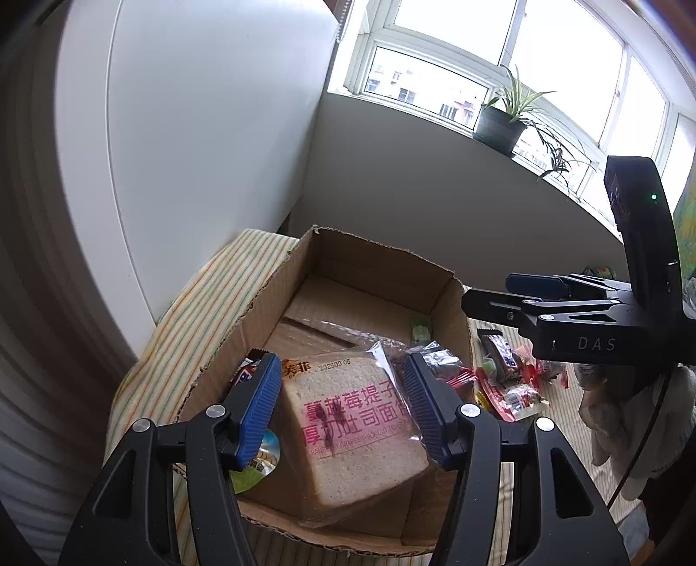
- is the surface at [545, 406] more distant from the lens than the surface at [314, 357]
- yep
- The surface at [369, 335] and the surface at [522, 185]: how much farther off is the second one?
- 36.1 cm
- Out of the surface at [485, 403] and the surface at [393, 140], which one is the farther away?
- the surface at [393, 140]
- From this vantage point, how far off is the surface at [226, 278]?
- 27.4 cm
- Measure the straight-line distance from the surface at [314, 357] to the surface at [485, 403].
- 18.2 cm
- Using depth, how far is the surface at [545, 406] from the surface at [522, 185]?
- 66.5 cm
